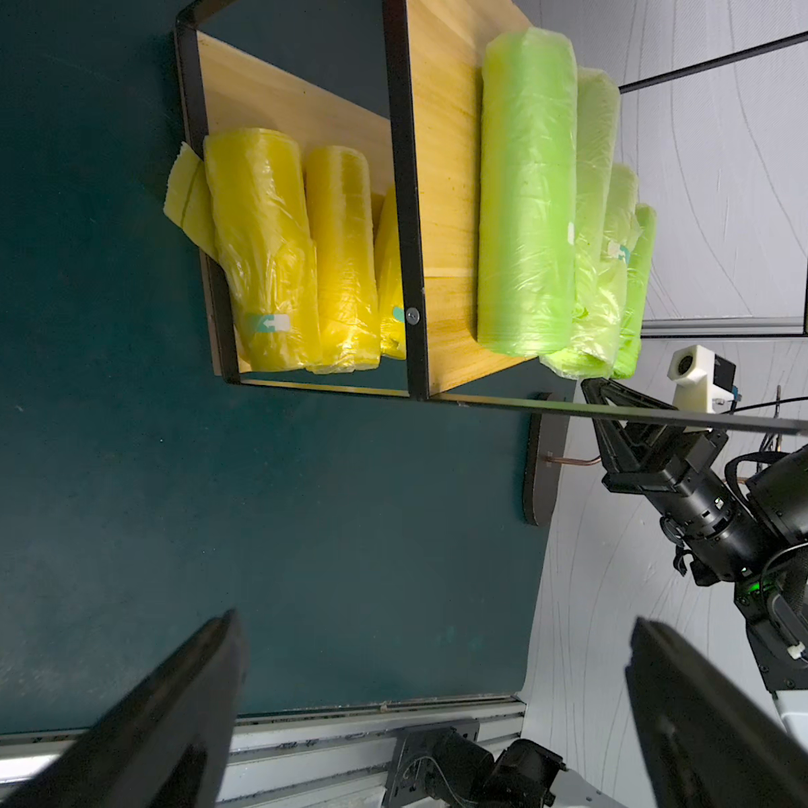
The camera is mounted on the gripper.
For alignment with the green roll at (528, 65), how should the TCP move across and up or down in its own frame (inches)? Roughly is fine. 2 right, then 5 up
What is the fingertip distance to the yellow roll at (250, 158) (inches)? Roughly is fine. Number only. 10
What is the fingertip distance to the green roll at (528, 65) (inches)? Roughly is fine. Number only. 9
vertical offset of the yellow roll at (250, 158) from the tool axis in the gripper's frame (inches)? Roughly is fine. 3 up
